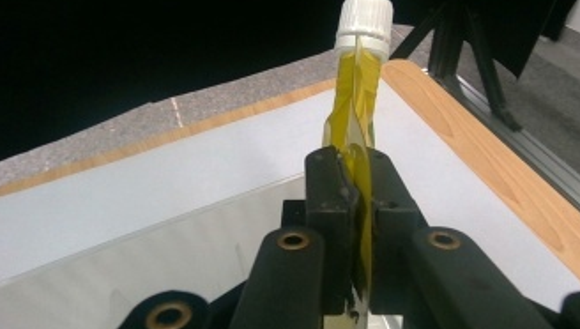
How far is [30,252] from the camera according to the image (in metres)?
0.334

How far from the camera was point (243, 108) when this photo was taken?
0.444 metres

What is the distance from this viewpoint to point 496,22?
1.120m

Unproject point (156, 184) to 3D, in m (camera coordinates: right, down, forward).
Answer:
(-0.125, 0.019, 0.370)

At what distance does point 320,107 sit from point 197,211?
228 millimetres

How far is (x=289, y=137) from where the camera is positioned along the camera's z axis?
0.393m

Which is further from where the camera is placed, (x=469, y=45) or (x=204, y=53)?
(x=469, y=45)

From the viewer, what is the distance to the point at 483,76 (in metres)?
1.212

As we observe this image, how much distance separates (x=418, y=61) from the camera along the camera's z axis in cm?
145.7

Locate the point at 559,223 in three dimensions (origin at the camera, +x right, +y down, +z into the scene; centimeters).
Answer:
(22.6, 5.0, 30.9)

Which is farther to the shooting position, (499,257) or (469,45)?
(469,45)

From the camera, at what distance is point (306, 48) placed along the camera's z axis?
1.383 meters

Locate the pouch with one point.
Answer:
(359,126)

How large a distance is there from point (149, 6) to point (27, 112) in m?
0.474

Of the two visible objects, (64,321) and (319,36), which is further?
(319,36)

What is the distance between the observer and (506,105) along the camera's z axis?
1.206 meters

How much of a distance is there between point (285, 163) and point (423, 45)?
122.3 cm

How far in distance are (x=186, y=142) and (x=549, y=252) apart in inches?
13.27
